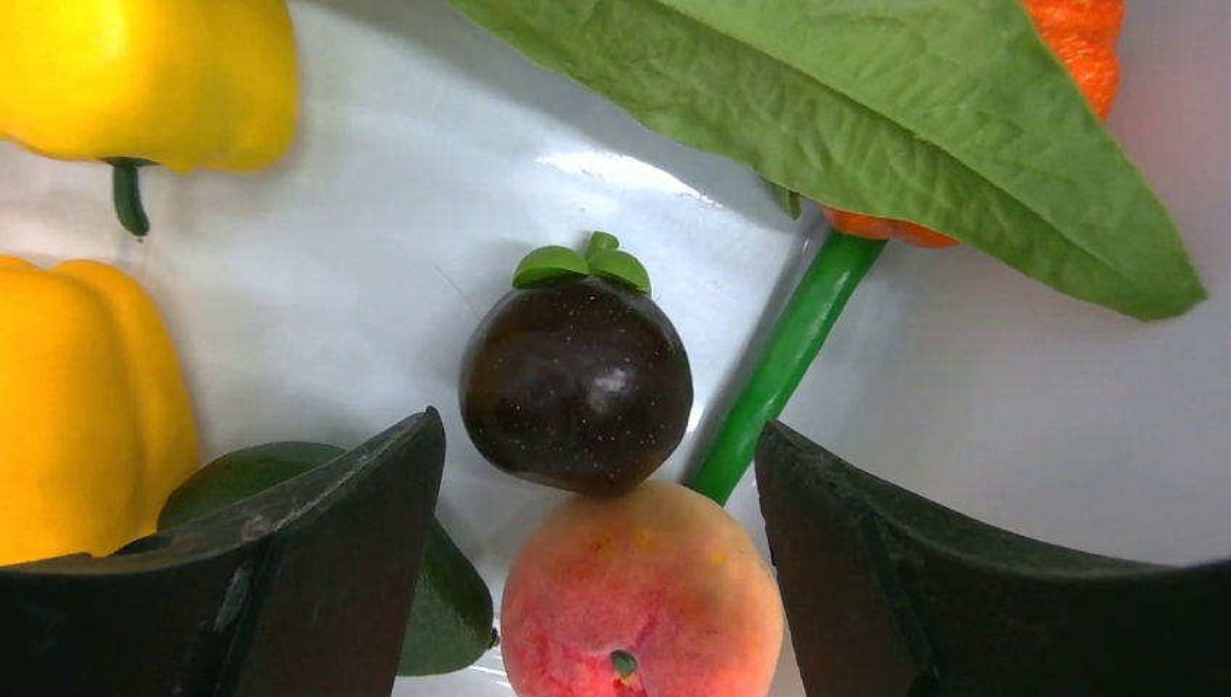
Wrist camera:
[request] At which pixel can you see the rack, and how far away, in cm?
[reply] This photo doesn't show any rack.
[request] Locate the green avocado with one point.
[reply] column 434, row 587
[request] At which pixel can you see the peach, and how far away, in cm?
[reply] column 640, row 594, 15.5 cm
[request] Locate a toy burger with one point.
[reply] The camera can't see the toy burger from here.
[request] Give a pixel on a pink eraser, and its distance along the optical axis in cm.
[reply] There isn't a pink eraser in this view.
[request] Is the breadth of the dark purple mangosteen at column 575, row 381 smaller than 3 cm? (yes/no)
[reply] No.
